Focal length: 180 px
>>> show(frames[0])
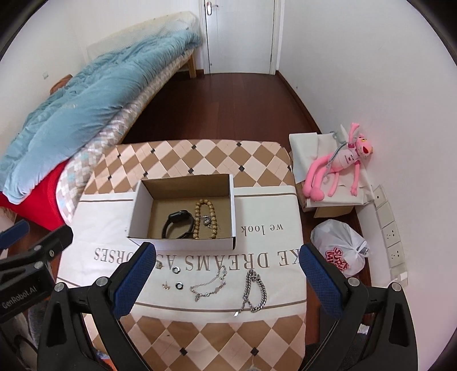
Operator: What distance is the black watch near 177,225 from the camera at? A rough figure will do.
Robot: About 341 millimetres
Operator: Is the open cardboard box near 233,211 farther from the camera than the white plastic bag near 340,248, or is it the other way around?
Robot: The white plastic bag
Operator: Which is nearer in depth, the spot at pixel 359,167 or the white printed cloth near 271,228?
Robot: The white printed cloth near 271,228
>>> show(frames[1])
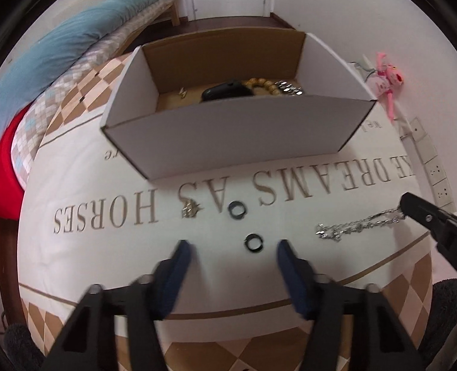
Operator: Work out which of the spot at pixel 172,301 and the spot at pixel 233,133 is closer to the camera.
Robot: The spot at pixel 172,301
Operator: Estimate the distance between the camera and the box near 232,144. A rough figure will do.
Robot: About 123 millimetres
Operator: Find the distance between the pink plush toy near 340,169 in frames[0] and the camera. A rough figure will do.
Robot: About 711 millimetres
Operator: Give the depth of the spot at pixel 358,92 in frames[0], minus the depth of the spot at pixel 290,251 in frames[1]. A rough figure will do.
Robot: 488 millimetres
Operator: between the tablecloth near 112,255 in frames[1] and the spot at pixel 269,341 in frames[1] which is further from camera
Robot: The tablecloth near 112,255 in frames[1]
